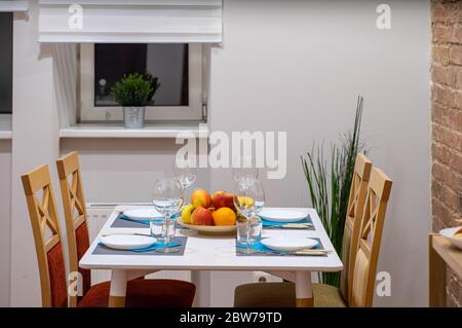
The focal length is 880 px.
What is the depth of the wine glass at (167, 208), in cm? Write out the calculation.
Edge pixels: (167, 177), (167, 252)
Actual size: about 26.9 cm
Size in the image = 252 - 177 = 75 px
Distance from the camera = focal length * actual size / size in the image = 880 * 26.9 / 75 = 315.6 cm
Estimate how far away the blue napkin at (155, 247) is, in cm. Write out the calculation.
Edge pixels: (131, 250), (180, 243)
Actual size: about 17.7 cm
Size in the image = sqrt((180 - 131)^2 + (250 - 243)^2) = 49 px
Distance from the camera = focal length * actual size / size in the image = 880 * 17.7 / 49 = 317.9 cm
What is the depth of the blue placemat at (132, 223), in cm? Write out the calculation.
Edge pixels: (112, 223), (149, 222)
Actual size: about 15.0 cm
Size in the image = sqrt((149 - 112)^2 + (223 - 222)^2) = 37 px
Distance from the camera = focal length * actual size / size in the image = 880 * 15.0 / 37 = 356.8 cm
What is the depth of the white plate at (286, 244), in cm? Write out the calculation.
Edge pixels: (261, 242), (318, 242)
Actual size: about 20.5 cm
Size in the image = 318 - 261 = 57 px
Distance from the camera = focal length * actual size / size in the image = 880 * 20.5 / 57 = 316.5 cm
